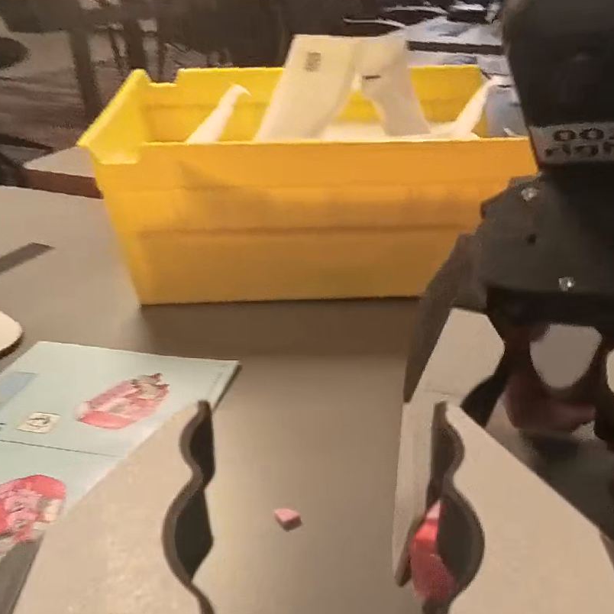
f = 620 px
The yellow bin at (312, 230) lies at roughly 0.408 meters from the camera.
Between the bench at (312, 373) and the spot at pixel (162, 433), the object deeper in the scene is the bench at (312, 373).
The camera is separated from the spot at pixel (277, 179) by 0.391 meters.
